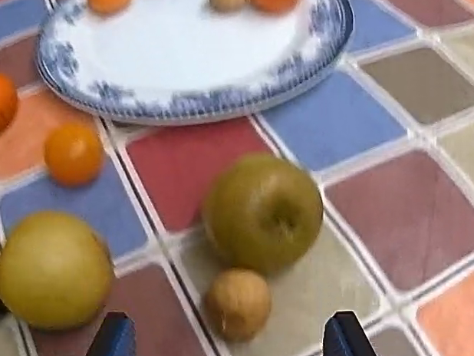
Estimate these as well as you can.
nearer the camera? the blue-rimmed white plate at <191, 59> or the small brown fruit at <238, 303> The small brown fruit
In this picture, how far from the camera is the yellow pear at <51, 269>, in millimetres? Approximately 165 mm
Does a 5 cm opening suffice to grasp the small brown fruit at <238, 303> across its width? Yep
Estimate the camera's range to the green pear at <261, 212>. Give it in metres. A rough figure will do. Approximately 0.18 m
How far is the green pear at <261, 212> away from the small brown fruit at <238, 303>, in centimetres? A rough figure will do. Approximately 4 cm
